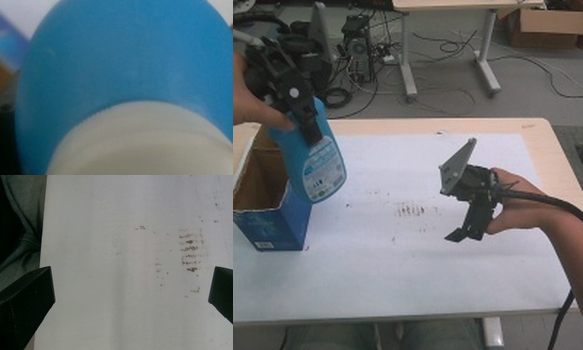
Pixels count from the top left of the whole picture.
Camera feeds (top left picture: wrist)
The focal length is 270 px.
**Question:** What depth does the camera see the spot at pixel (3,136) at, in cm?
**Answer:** Approximately 9.1 cm.

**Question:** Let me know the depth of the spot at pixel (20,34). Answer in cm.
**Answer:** Approximately 37.9 cm.

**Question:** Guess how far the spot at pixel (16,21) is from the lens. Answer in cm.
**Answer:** Approximately 38.3 cm.

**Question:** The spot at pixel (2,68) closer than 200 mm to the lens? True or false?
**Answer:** False.

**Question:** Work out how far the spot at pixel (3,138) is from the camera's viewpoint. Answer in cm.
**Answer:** Approximately 9.1 cm.

